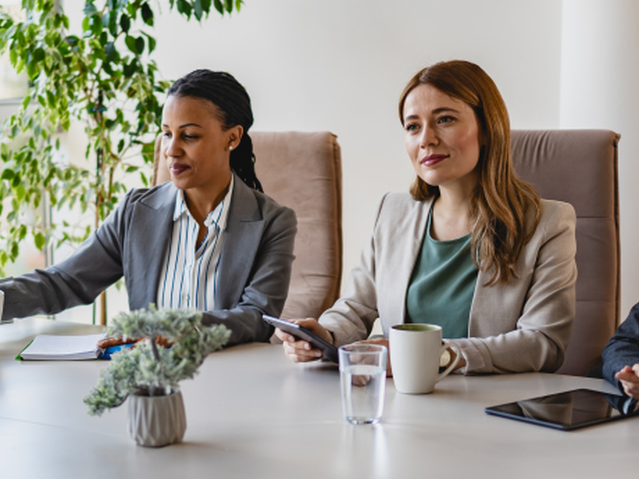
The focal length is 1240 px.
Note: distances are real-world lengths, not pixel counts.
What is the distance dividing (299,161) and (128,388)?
5.65 ft

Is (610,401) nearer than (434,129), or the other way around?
(610,401)

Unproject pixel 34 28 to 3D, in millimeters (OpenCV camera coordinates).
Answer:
(-921, -680, 4006)

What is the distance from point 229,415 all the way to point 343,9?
8.92ft

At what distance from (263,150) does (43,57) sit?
41.0 inches

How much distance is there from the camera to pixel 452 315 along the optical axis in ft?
8.30

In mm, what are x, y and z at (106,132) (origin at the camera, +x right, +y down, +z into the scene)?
(-739, -370, 4300)

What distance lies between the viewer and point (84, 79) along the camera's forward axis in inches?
163

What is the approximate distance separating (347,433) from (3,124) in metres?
3.20

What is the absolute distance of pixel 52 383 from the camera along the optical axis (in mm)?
2098

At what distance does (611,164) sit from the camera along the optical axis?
304 cm

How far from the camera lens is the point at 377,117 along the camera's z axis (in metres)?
4.35

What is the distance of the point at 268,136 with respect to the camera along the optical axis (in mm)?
3430

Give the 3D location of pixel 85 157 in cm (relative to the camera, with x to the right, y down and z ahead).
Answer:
(-90, -31, 475)

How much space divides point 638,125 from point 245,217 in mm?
1360

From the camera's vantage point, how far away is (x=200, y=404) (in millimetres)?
1940

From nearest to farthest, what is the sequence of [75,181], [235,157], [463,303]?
[463,303]
[235,157]
[75,181]

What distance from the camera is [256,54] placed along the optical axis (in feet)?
14.9

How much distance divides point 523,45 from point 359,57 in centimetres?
58

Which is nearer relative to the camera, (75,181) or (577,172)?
(577,172)

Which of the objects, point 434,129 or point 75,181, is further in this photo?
point 75,181

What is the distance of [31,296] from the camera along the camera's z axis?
267 cm

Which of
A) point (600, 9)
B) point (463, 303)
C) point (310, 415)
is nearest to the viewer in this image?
point (310, 415)
